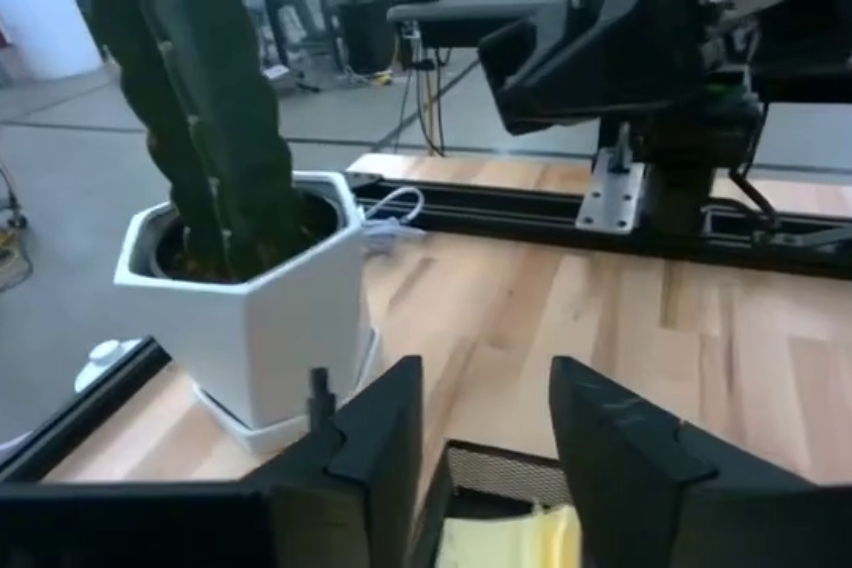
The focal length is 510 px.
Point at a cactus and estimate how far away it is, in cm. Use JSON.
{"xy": [182, 46], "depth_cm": 21.6}
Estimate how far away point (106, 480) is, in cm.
32.2
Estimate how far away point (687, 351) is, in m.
0.364
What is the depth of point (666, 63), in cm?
21.7
